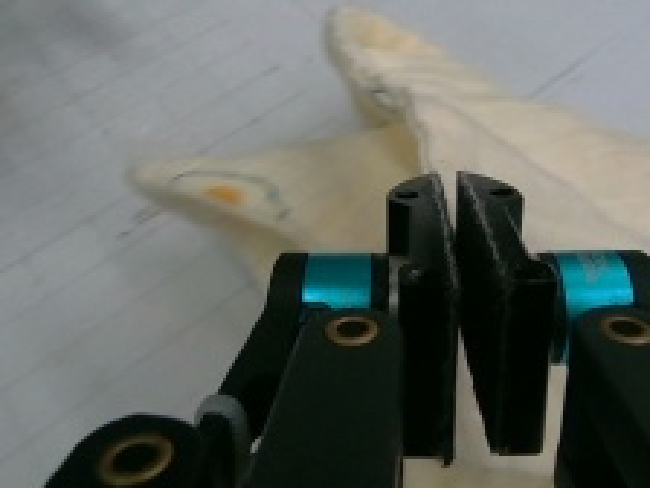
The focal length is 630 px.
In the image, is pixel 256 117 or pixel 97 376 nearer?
pixel 97 376

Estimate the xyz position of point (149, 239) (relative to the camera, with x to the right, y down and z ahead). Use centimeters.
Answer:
(-5.9, -0.2, 22.1)

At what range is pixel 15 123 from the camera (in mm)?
256

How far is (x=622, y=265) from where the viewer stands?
0.081 meters

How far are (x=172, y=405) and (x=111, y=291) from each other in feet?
0.149

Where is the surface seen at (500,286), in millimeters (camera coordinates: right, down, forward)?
(22, 5, 79)

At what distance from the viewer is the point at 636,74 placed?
0.812ft

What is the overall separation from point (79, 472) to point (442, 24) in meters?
0.254

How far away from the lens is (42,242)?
8.84 inches

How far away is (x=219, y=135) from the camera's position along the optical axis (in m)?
0.245

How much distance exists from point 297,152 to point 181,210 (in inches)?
1.81

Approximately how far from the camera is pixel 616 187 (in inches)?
8.49

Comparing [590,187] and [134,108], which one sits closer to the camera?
[590,187]

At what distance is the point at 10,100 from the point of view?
263 millimetres

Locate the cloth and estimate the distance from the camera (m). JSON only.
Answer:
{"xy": [622, 187], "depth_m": 0.215}

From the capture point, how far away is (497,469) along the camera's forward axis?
16.9cm

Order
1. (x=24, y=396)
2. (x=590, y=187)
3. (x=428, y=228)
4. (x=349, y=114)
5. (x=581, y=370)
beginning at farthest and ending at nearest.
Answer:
1. (x=349, y=114)
2. (x=590, y=187)
3. (x=24, y=396)
4. (x=428, y=228)
5. (x=581, y=370)

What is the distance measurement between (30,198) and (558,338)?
20.7 centimetres
